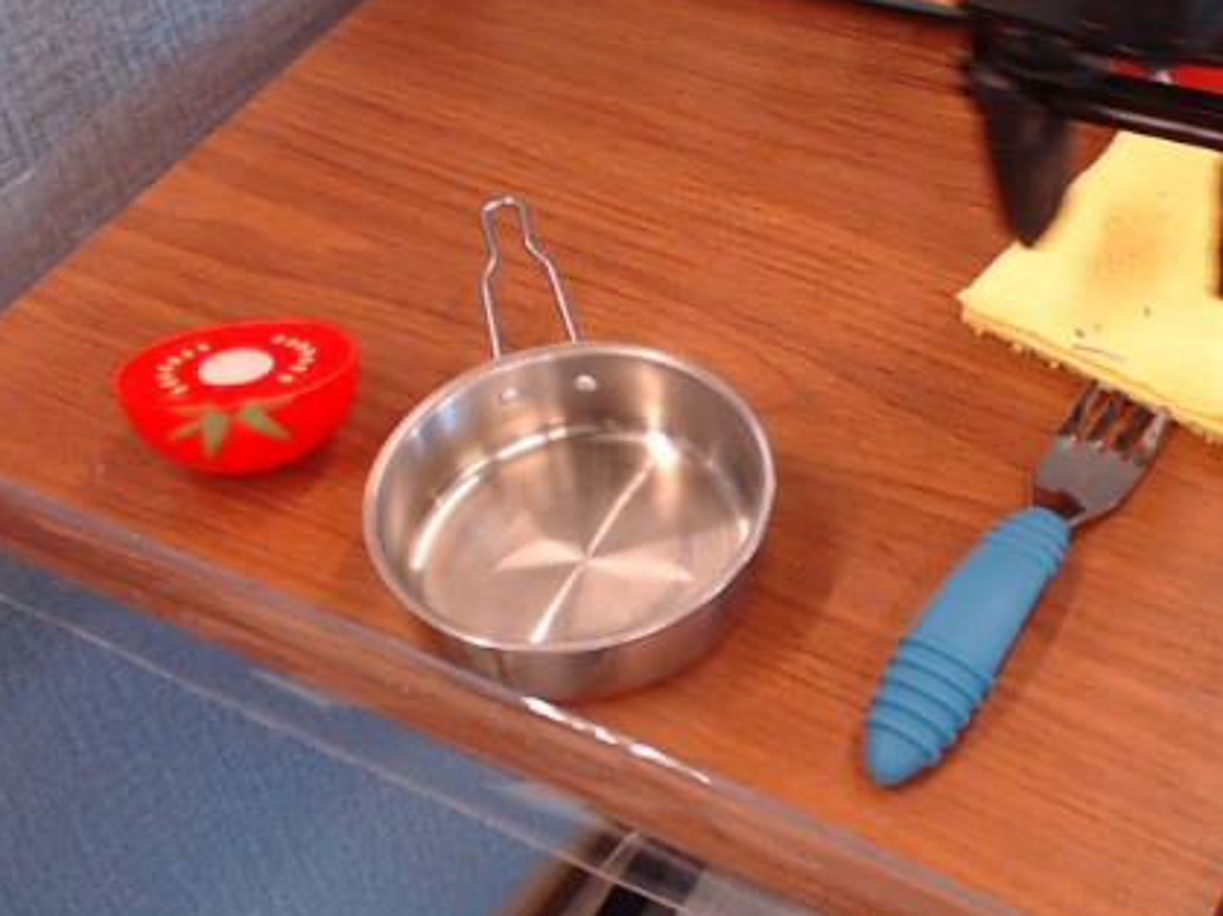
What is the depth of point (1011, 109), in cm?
44.0
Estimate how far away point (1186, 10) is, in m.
0.40
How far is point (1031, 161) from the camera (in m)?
0.45
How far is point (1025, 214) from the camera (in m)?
0.46
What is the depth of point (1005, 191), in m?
0.46
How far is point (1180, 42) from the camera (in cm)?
40.9
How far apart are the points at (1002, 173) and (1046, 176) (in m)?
0.02
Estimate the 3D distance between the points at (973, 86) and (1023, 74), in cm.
1.8
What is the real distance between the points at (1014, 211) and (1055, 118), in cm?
2.6
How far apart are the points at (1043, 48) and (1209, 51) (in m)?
0.06
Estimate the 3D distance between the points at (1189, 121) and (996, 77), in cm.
4.8
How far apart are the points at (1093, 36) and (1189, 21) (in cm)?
2.4
